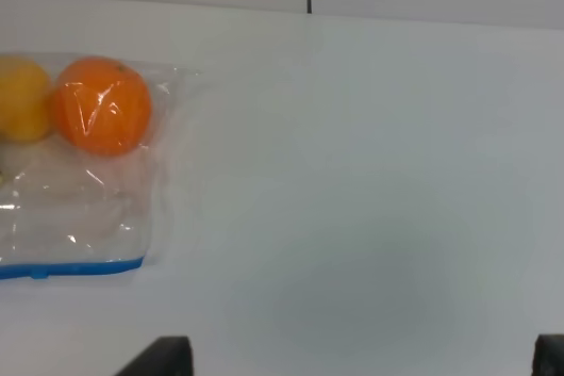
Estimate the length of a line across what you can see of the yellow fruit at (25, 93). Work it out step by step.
Actual size ≈ 6.4 cm
Opposite edges: (25, 59), (25, 142)
Size in pixels = 142 − 59 = 83 px
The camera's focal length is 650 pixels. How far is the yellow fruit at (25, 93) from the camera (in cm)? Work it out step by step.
Distance = focal length × actual size ÷ size in pixels = 650 × 6.4 ÷ 83 = 50.1 cm
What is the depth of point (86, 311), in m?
0.432
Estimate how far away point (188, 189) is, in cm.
50.2
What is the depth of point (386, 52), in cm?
62.5
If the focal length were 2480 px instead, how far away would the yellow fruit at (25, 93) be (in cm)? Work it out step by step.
Distance = focal length × actual size ÷ size in pixels = 2480 × 6.4 ÷ 83 = 191.2 cm
